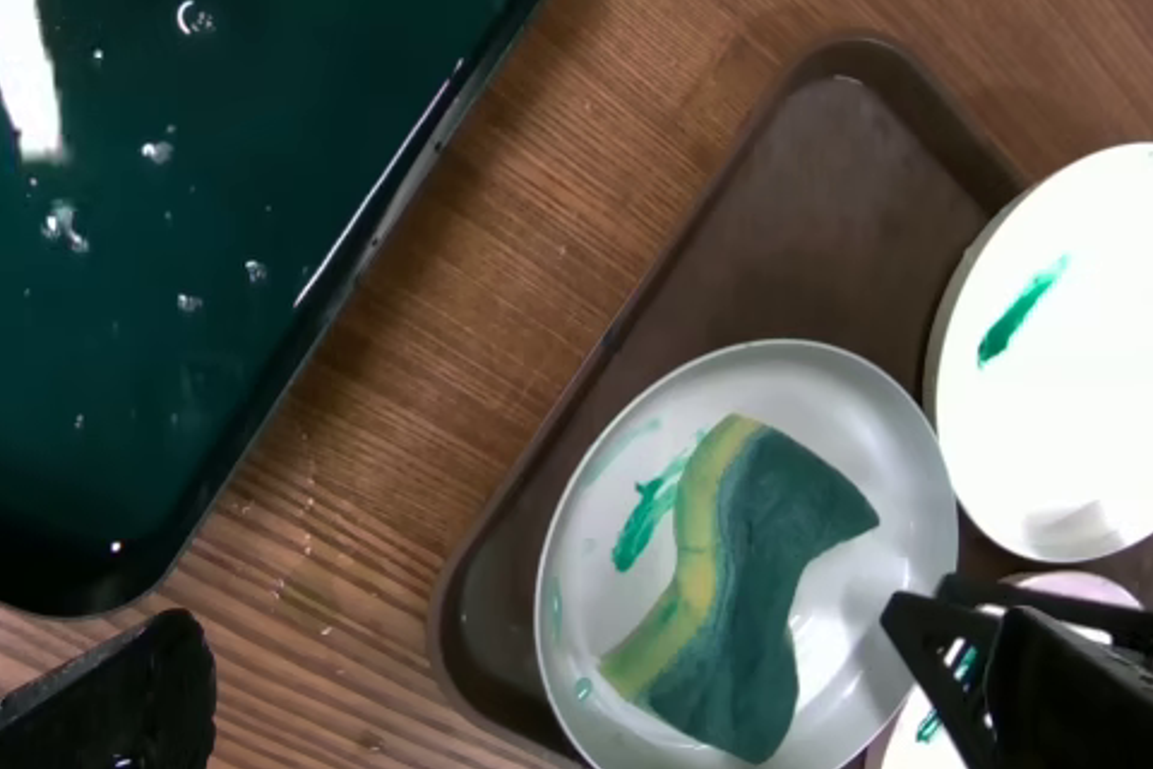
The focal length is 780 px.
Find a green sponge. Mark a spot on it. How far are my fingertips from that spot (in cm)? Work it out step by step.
Where the fingertips would meet: pixel (593, 653), depth: about 9.5 cm
Green sponge: pixel (769, 505), depth: about 28.0 cm
Forward = object depth - fingertip depth = 28.0 - 9.5 = 18.5 cm
Right of the fingertips: about 6.1 cm
Down from the fingertips: about 1.2 cm
Distance = sqrt(forward^2 + right^2 + down^2) = sqrt(18.5^2 + 6.1^2 + 1.2^2) = 19.5 cm
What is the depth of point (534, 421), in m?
0.278
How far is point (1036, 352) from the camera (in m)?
0.351
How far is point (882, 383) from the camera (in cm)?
30.4
